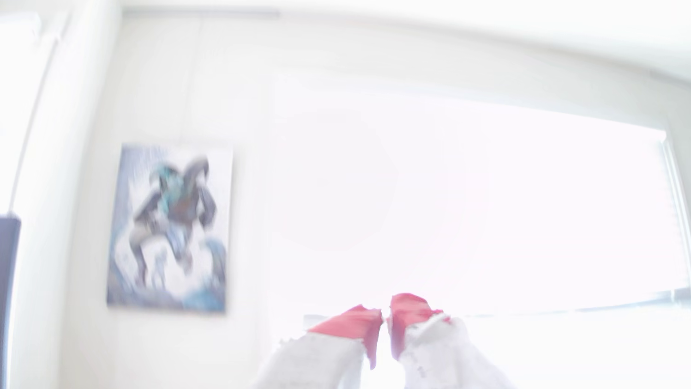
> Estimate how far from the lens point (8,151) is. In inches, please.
51.8 inches
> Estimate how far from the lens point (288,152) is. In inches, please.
69.0 inches
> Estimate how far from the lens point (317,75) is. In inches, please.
73.8 inches
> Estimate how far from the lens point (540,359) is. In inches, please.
62.6 inches
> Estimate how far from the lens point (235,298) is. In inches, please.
63.5 inches
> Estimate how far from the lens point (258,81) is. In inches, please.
72.7 inches
